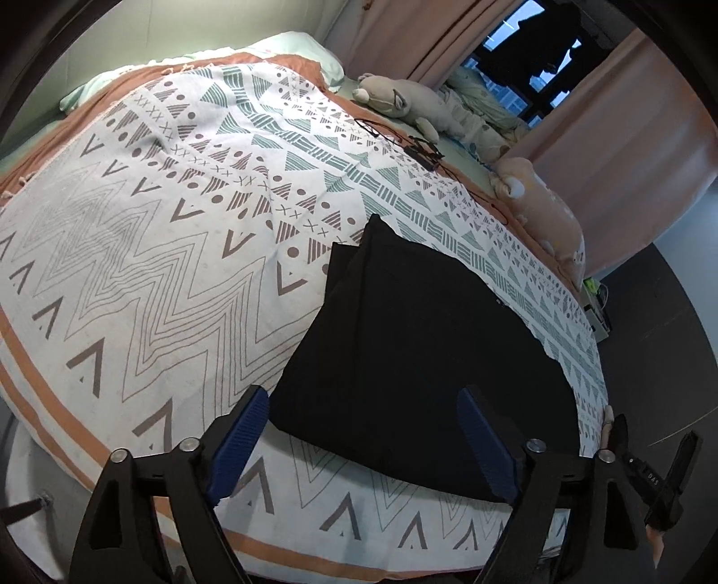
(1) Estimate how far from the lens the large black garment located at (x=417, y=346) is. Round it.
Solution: 12 in
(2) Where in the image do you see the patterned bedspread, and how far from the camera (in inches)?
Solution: (x=157, y=251), 8 in
